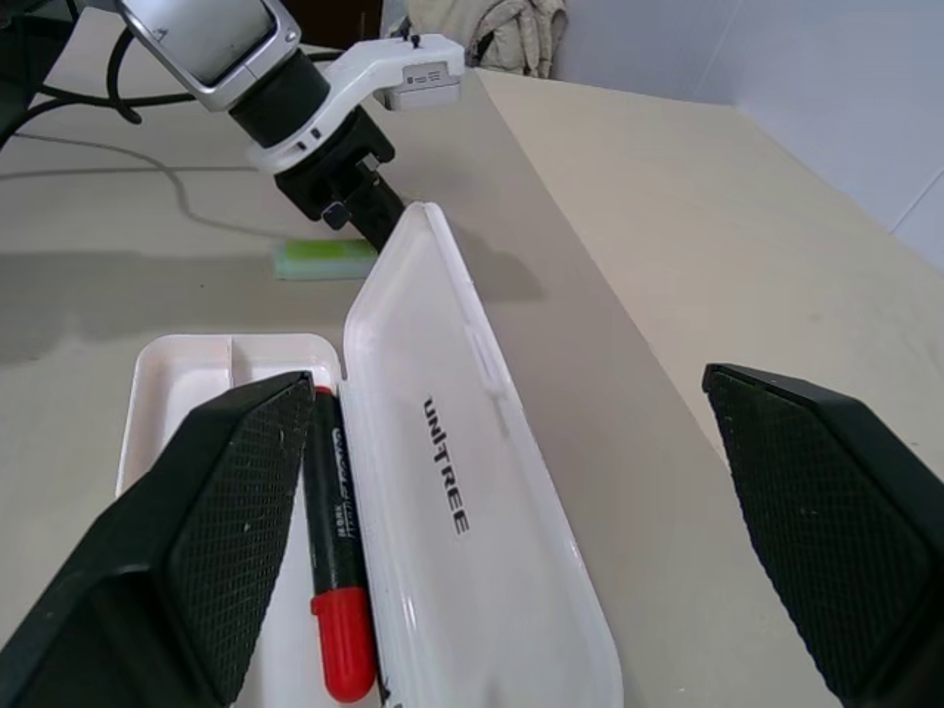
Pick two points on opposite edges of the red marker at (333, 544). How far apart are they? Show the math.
Real size ≈ 1.8 cm
Opposite edges: (310, 547), (359, 541)
Apparent size = √((359 - 310)² + (547 - 541)²) = 49 px
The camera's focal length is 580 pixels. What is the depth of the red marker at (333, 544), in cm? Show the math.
Distance from the camera = focal length × real size / apparent size = 580 × 1.8 / 49 = 21.3 cm
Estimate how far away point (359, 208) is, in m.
0.31
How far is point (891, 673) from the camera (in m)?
0.06
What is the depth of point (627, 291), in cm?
39.9
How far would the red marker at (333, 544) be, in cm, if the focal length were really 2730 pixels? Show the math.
Distance from the camera = focal length × real size / apparent size = 2730 × 1.8 / 49 = 100.3 cm
